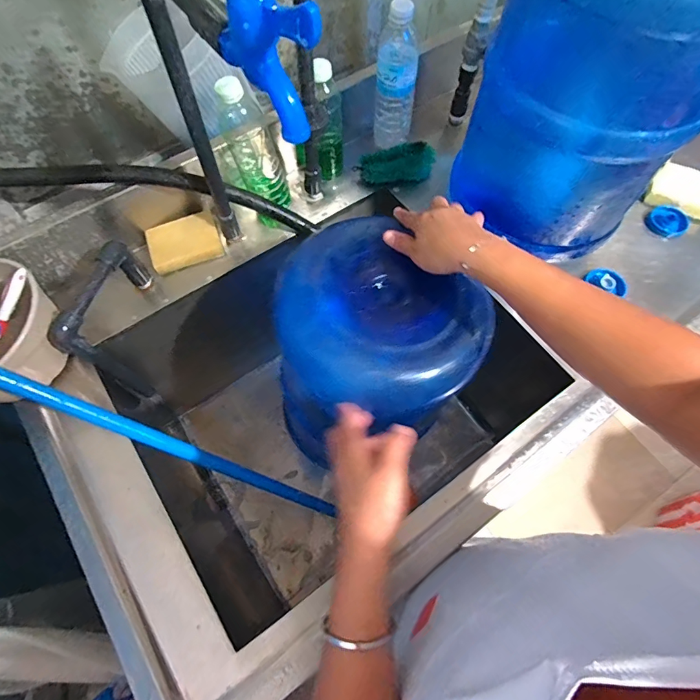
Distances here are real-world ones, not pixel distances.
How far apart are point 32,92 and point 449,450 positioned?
2.878 ft

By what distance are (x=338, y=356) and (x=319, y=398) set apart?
87 mm

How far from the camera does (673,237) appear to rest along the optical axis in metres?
0.664

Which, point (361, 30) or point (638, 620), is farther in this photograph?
point (361, 30)

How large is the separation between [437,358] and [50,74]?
1.993ft

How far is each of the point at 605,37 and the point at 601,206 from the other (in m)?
0.195

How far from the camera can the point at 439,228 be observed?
1.437 feet

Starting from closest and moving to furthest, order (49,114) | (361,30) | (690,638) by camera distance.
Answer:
(690,638) → (49,114) → (361,30)

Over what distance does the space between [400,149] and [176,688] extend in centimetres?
75.1

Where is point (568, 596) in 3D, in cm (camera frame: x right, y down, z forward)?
(14.0, 15.8, 26.9)

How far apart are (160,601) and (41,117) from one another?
63.6 centimetres

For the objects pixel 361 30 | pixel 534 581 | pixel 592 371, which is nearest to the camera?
pixel 534 581

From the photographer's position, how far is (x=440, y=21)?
0.760 metres

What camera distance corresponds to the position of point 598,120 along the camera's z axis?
42.2cm

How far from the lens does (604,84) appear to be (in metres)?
0.395

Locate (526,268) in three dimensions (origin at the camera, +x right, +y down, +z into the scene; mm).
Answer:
(161, -74, 383)

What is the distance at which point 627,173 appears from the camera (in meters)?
0.462

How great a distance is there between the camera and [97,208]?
55.6cm

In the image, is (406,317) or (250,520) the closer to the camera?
(406,317)

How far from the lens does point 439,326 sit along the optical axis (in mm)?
459

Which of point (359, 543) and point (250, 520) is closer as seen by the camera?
point (359, 543)

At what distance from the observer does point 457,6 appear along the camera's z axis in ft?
2.447

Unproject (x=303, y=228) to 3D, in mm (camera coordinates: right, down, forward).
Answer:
(-71, -188, 649)
